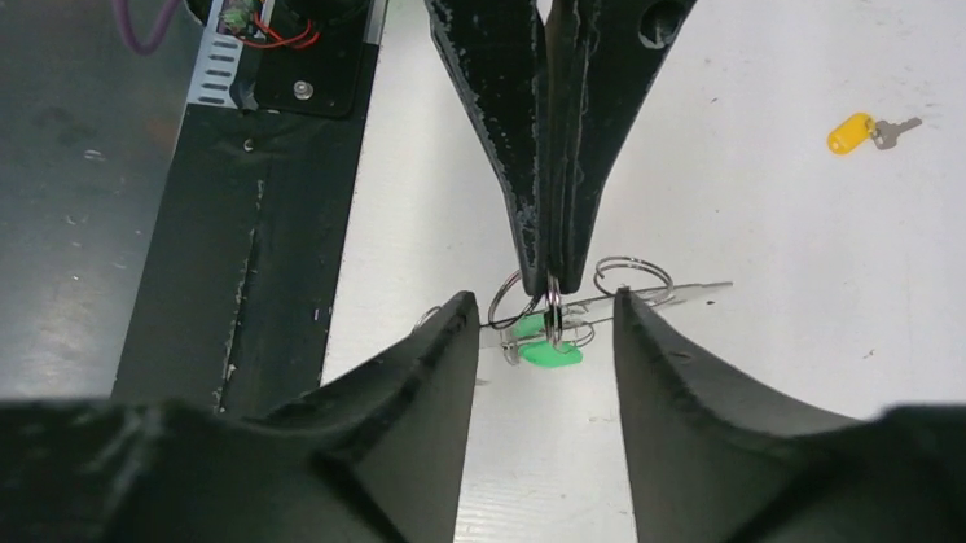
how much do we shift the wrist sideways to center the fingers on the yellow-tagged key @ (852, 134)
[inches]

10.3 in to the right.

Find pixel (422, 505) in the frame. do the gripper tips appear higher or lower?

Higher.

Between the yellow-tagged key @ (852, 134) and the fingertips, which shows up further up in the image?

The yellow-tagged key @ (852, 134).

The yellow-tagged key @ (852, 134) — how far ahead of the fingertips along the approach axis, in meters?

0.290 m.

